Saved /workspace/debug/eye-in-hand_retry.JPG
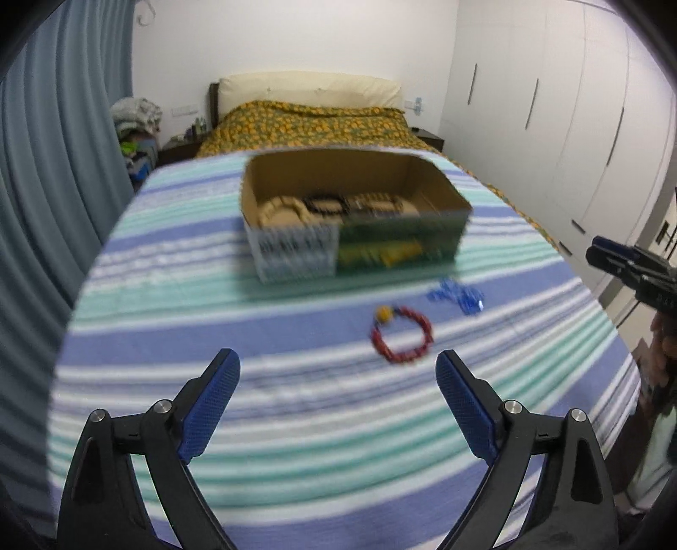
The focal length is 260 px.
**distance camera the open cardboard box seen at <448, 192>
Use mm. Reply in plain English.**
Estimated at 363 mm.

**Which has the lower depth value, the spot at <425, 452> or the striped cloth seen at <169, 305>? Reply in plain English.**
That's the spot at <425, 452>.

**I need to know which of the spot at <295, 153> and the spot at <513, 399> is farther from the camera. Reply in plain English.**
I think the spot at <295, 153>.

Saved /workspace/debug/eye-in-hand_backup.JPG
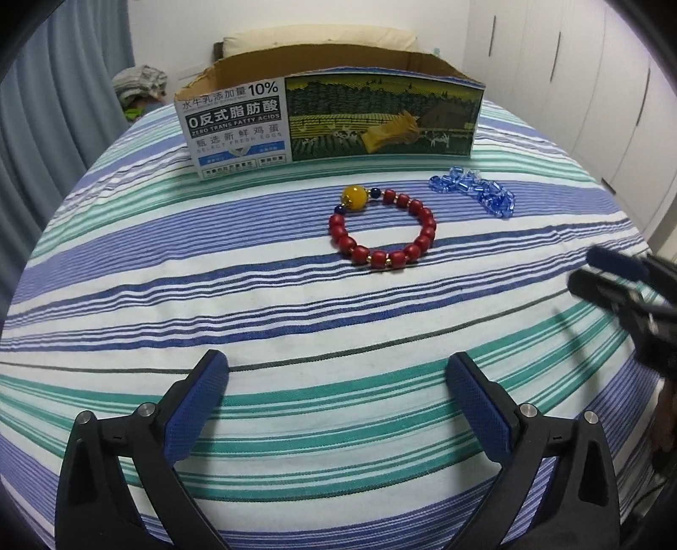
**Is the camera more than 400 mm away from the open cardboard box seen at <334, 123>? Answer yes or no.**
no

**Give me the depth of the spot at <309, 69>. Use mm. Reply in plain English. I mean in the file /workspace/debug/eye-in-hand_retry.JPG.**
Close to 1729 mm.

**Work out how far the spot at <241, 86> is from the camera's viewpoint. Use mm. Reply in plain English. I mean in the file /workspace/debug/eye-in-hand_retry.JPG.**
About 1600 mm.

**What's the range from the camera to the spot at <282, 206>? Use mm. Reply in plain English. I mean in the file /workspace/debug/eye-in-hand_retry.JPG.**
It's roughly 402 mm from the lens.

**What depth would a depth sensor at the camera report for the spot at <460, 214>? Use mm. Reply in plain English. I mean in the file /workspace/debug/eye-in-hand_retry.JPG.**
Approximately 293 mm.

